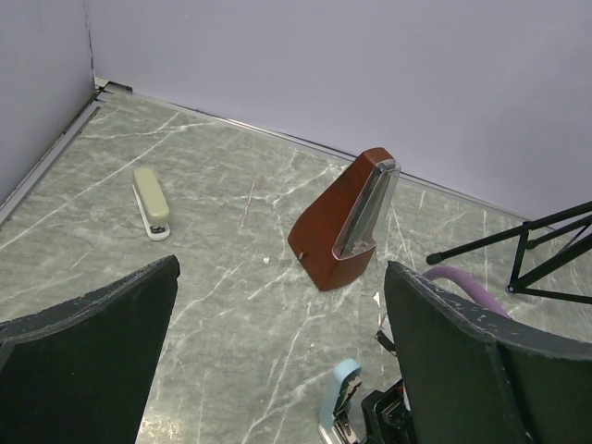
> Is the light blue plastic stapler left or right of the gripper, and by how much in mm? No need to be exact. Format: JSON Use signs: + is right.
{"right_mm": 52}
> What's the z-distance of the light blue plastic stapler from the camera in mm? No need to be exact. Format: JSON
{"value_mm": 398}
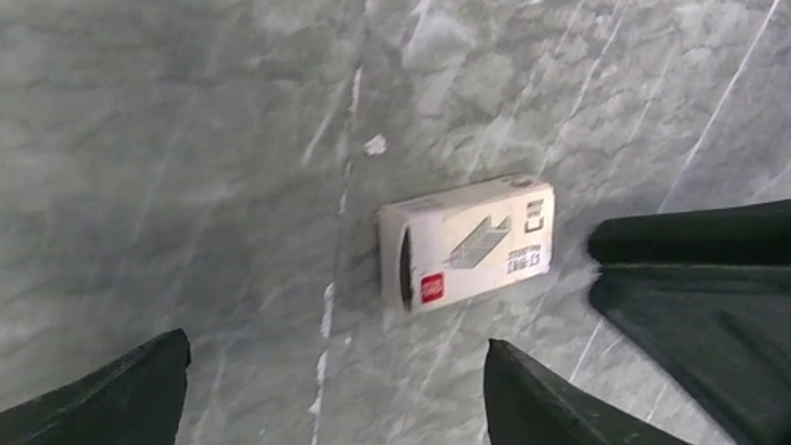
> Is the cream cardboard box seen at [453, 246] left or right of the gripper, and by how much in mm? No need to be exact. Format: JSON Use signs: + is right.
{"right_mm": 34}
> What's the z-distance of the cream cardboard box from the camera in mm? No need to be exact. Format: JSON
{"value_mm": 185}
